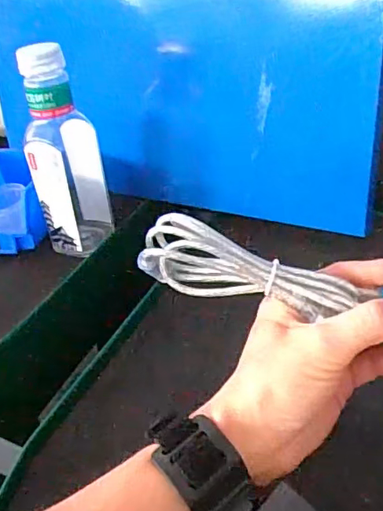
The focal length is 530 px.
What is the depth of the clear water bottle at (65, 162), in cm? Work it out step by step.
Opposite edges: (34, 43), (86, 256)
Actual span ≈ 22.0 cm
Apparent span = √((86 − 34)² + (256 − 43)²) = 219 px
Depth = focal length × actual span / apparent span = 530 × 22.0 / 219 = 53.2 cm
